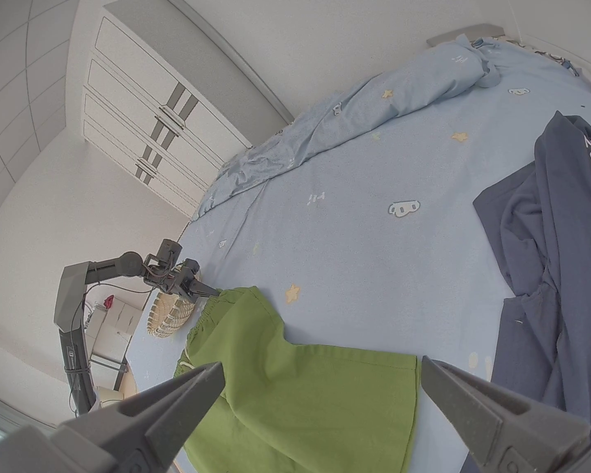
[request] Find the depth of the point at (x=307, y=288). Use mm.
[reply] ~347 mm
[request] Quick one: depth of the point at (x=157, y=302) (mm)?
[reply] ~685 mm
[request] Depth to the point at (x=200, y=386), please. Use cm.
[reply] ~6.5 cm
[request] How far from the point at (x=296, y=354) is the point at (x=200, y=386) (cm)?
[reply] ~20.9 cm
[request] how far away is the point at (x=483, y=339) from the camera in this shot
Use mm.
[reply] ~144 mm
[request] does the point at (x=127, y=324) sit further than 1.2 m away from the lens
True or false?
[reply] true
